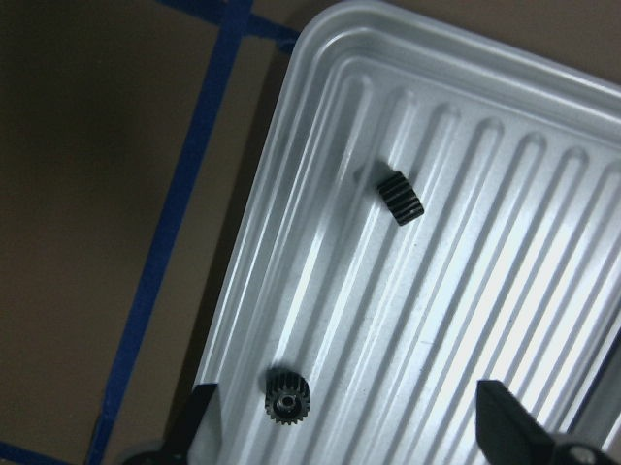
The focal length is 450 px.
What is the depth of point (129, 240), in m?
0.209
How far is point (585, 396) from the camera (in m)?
0.229
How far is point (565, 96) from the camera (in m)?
0.192
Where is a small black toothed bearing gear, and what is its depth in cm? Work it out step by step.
Location: (287, 394)
Opposite edges: (287, 371), (287, 423)
Size in the image = 423 - 371 = 52 px
Actual size ≈ 2.4 cm
Distance from the camera = focal length * actual size / size in the image = 450 * 2.4 / 52 = 20.8 cm
